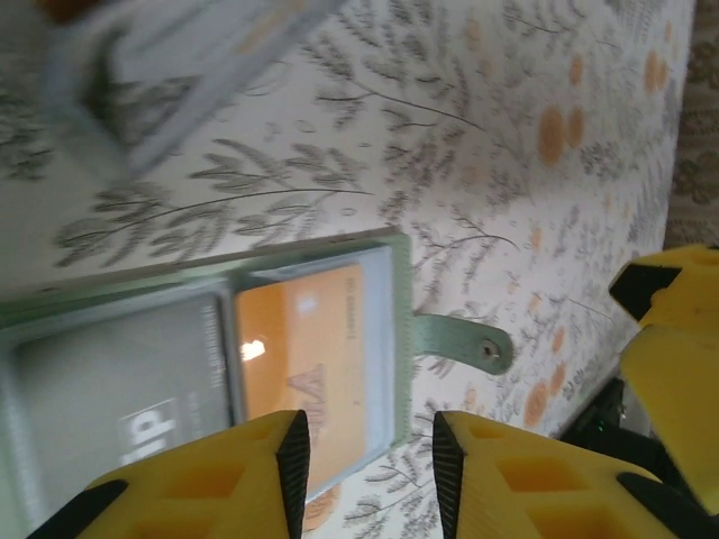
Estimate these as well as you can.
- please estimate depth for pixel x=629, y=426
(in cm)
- 52 cm.
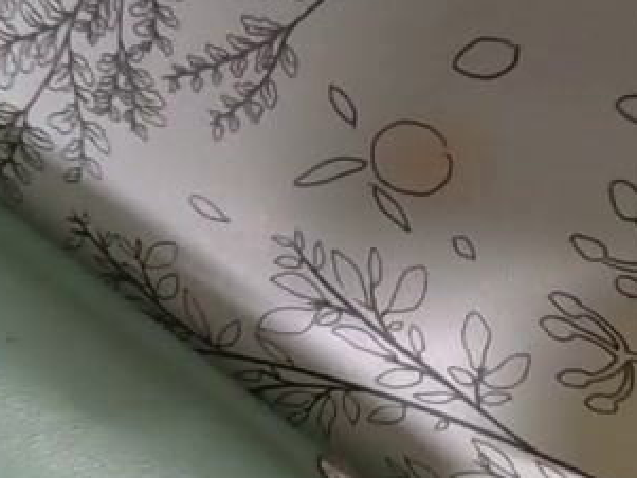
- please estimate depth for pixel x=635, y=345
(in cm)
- 9 cm.
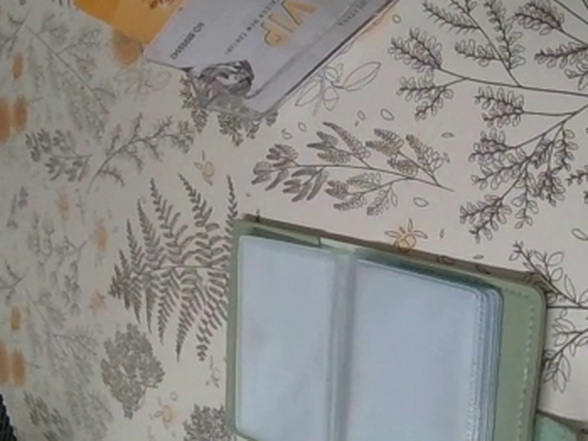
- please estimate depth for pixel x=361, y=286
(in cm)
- 26 cm.
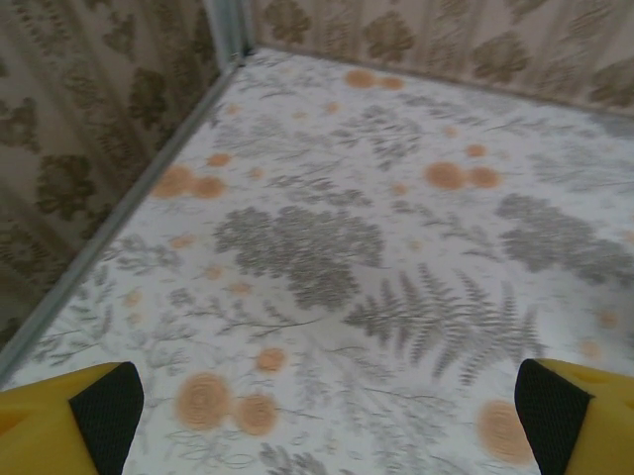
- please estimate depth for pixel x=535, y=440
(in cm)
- 9 cm.
